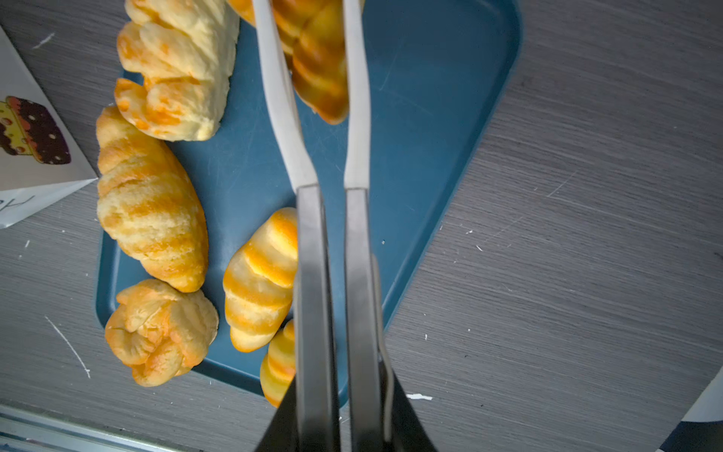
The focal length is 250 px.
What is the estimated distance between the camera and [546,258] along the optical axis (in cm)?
23.1

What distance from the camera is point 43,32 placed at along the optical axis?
198mm

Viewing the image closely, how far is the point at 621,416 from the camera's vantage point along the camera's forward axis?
274 millimetres

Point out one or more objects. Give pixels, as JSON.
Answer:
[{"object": "croissant", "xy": [318, 78]}]

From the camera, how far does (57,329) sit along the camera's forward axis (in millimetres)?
271

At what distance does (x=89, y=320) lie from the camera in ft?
0.874

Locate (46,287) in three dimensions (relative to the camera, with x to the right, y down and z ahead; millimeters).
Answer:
(-305, 56, 258)

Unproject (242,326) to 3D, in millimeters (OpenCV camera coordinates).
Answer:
(-85, 75, 210)

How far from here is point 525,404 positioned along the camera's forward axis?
0.897 ft

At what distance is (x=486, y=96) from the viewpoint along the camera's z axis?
194mm

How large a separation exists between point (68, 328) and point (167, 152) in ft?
0.753

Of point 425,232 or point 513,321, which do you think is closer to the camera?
point 425,232

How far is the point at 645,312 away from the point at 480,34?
0.286 meters

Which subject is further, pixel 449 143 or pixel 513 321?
pixel 513 321

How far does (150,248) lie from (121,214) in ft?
0.094

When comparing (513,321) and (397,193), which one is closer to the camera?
(397,193)

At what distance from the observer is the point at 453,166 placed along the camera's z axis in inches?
8.19
